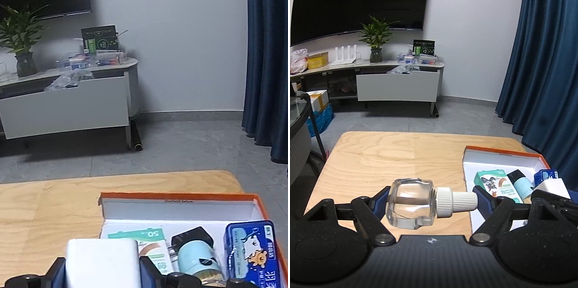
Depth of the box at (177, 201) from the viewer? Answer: The distance from the camera to the box at (177, 201) comes out to 0.38 metres.
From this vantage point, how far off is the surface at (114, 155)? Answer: Looking through the camera, the surface at (114, 155) is about 1.39 metres away.
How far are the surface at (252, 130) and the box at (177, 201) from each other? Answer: The actual distance between the surface at (252, 130) and the box at (177, 201) is close to 1.34 metres.
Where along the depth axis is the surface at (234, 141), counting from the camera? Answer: The surface at (234, 141) has a depth from the camera of 1.53 metres.
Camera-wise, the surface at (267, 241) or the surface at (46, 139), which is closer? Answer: Comparing how far the surface at (267, 241) and the surface at (46, 139) are from the camera, the nearer is the surface at (267, 241).
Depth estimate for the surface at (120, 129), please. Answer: In camera coordinates, the surface at (120, 129) has a depth of 1.65 metres.
